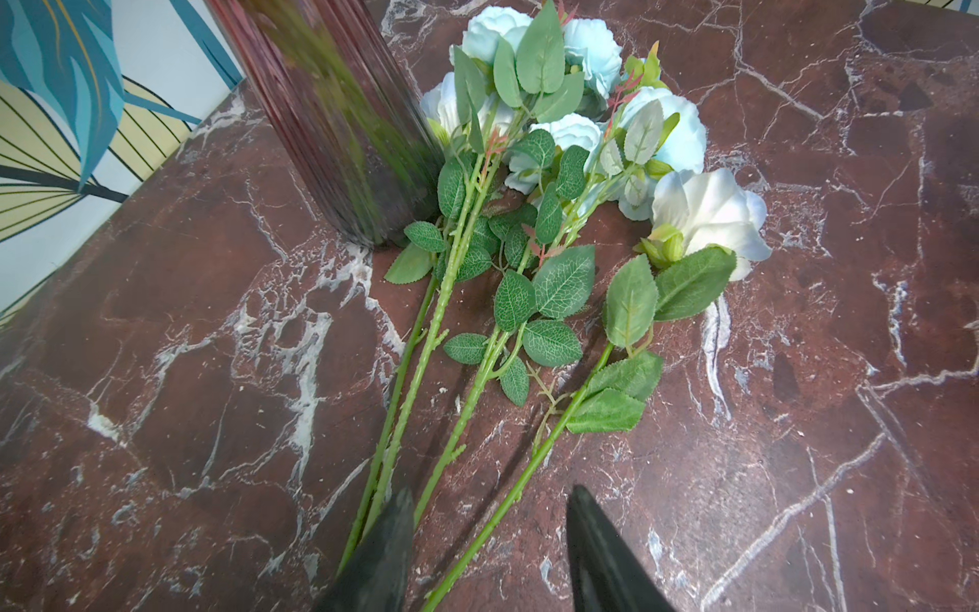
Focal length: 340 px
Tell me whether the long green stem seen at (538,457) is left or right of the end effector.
right
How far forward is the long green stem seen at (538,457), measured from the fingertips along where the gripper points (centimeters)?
8.1 centimeters
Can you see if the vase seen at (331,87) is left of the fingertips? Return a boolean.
true
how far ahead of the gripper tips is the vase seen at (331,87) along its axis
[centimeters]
14.4 centimeters
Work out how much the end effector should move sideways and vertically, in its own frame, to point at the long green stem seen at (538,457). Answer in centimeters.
right: 2.9 centimeters; down: 7.9 centimeters
